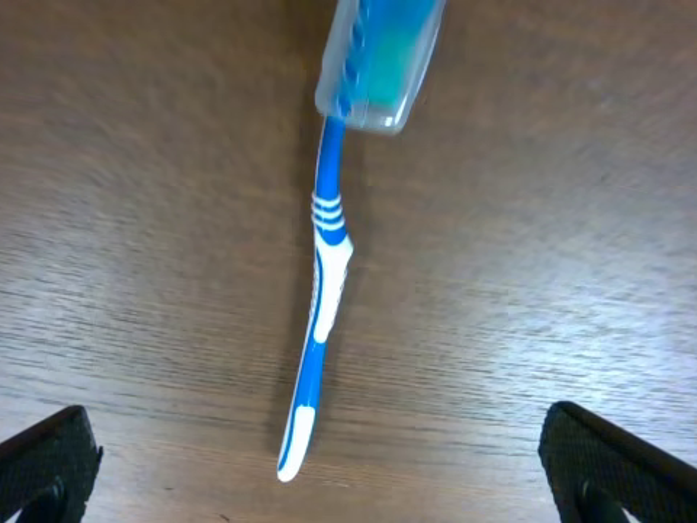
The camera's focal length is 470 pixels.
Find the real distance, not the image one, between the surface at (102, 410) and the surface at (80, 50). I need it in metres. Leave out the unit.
0.139
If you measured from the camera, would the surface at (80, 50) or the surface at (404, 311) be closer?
surface at (80, 50)
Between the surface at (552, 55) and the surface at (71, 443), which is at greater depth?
surface at (552, 55)
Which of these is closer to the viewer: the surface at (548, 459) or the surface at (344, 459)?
surface at (548, 459)
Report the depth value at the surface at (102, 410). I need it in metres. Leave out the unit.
0.188
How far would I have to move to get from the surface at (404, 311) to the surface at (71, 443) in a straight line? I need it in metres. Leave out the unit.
0.108
